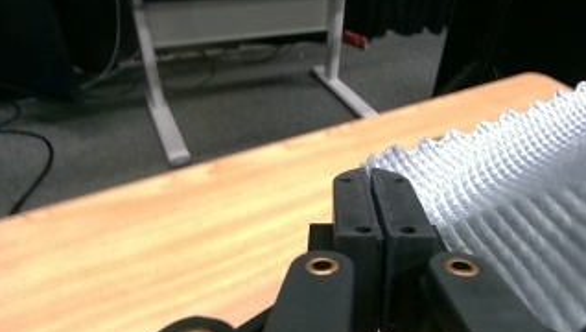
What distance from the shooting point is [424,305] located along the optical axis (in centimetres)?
7.4

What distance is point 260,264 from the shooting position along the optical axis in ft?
0.881

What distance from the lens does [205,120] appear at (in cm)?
148.6

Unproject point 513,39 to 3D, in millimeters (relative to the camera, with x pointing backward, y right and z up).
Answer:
(-1250, 717, 411)

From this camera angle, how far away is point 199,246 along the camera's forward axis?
28.0 cm

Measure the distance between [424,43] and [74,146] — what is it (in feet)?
5.805

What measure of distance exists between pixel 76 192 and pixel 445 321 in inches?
50.85

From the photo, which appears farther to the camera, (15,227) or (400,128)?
(400,128)

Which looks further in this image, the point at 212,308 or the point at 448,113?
the point at 448,113

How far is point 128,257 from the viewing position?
0.886ft

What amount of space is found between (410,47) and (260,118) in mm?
1074

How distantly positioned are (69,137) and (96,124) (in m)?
0.100

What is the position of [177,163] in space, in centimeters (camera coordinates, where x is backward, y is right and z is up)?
(-127.7, -35.4, 0.7)

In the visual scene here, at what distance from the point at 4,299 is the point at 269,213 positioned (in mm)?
169

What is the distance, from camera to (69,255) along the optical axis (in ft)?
0.888

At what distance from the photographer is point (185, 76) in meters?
1.728

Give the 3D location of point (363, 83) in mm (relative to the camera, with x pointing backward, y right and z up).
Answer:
(-1777, 320, 365)

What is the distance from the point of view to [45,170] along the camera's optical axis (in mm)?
1251

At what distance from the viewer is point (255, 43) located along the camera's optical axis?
1927 millimetres

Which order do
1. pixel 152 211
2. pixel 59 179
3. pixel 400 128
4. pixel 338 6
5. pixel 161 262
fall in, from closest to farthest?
pixel 161 262
pixel 152 211
pixel 400 128
pixel 59 179
pixel 338 6

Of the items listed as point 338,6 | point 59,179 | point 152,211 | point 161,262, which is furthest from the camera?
point 338,6

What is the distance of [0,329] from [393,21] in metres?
2.230
